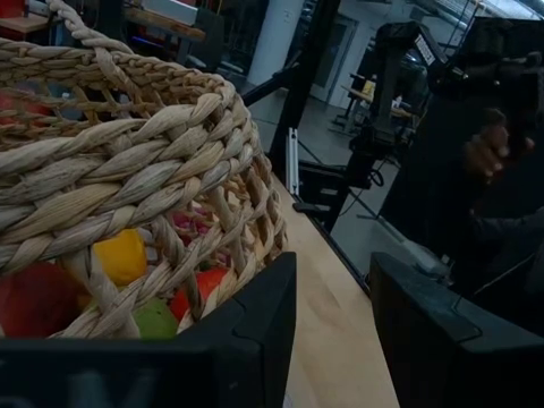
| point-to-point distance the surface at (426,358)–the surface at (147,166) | 8.1 cm |
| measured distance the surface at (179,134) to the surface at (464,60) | 56.9 cm |
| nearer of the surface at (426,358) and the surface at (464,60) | The surface at (426,358) |
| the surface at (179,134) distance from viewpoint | 10.9 cm |
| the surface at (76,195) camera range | 9.6 cm |
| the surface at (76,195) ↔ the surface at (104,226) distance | 1.1 cm |
